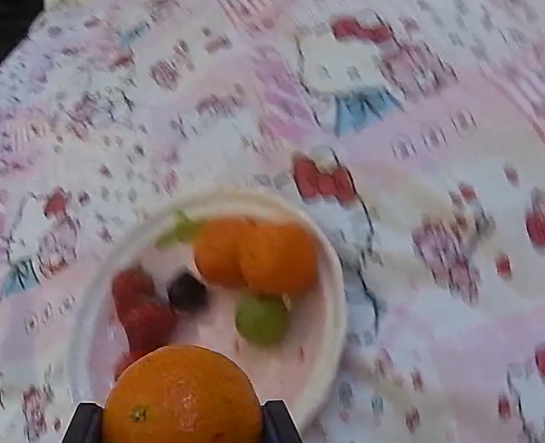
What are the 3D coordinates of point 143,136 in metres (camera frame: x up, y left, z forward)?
(0.082, 0.118, 0.408)

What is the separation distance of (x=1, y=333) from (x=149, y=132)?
0.750ft

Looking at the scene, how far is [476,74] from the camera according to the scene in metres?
0.275

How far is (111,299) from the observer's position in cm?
31.4

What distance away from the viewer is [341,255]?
0.866ft

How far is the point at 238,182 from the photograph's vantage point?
0.319m

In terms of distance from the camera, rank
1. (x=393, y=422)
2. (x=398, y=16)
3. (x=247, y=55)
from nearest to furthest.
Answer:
(x=393, y=422) → (x=398, y=16) → (x=247, y=55)

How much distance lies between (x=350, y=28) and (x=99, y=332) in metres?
0.317

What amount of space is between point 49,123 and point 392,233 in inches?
16.62

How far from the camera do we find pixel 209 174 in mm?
335

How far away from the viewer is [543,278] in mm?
206

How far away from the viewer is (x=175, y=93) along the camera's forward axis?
0.432m

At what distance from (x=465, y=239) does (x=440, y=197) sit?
2.9 cm

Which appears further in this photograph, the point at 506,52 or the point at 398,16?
the point at 398,16

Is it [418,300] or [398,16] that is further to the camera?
[398,16]

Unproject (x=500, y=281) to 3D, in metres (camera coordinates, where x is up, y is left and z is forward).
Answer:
(-0.026, -0.124, 0.218)

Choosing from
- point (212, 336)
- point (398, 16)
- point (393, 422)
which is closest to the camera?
point (393, 422)

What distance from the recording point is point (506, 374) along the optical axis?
0.598 feet

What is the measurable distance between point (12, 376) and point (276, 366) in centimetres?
23.2

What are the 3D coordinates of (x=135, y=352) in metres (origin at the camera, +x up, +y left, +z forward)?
(-0.086, 0.090, 0.280)

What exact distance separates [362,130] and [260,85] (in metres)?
0.111

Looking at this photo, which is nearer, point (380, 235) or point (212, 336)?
point (380, 235)

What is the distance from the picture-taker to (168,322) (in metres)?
0.282
